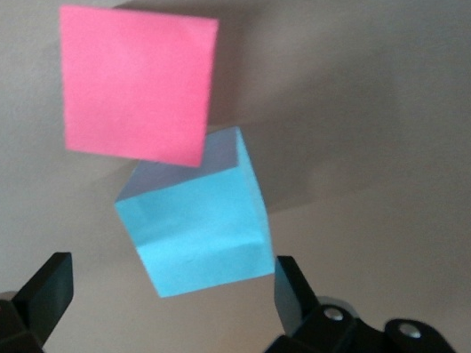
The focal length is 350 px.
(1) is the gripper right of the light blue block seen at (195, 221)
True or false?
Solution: False
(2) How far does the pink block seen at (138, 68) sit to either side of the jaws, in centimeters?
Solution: left: 1.2
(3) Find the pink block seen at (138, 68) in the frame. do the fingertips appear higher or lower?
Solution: Lower
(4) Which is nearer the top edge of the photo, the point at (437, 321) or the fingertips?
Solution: The fingertips
